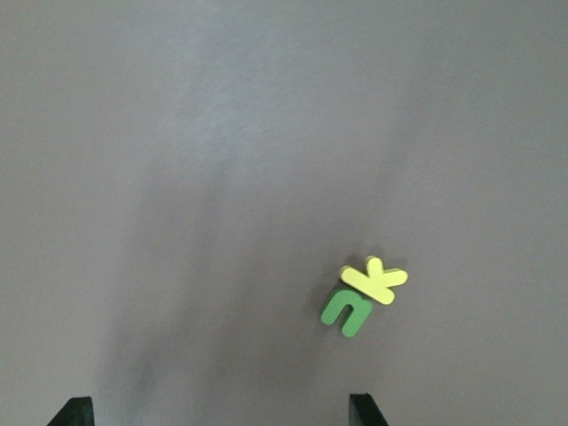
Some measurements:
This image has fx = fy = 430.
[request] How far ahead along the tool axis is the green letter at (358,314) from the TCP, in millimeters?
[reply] Approx. 83 mm.
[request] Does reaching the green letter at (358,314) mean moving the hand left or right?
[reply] Right.
